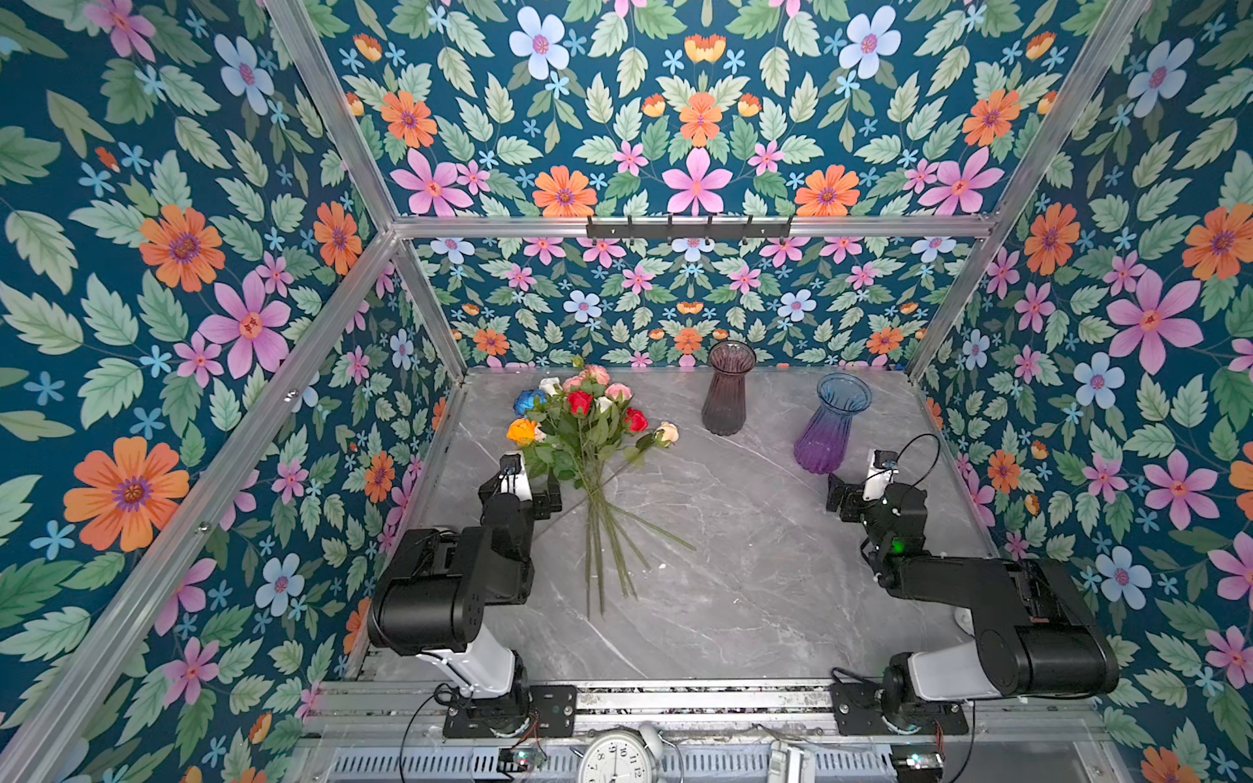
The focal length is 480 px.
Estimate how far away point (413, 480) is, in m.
1.07
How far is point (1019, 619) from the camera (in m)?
0.46
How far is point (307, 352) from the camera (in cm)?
71.5
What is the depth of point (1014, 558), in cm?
92.7
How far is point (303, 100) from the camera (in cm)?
74.6
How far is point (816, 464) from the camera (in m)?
1.00
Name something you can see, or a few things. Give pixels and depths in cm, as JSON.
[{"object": "blue artificial flower", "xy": [524, 404], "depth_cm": 103.7}, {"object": "red artificial rose", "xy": [577, 400], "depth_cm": 104.4}, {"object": "orange yellow artificial rose", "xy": [523, 431], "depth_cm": 104.9}, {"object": "purple blue ribbed glass vase", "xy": [821, 446], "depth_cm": 96.7}, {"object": "black hook rail", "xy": [750, 230], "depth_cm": 91.9}]
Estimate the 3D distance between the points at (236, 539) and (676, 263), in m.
0.87
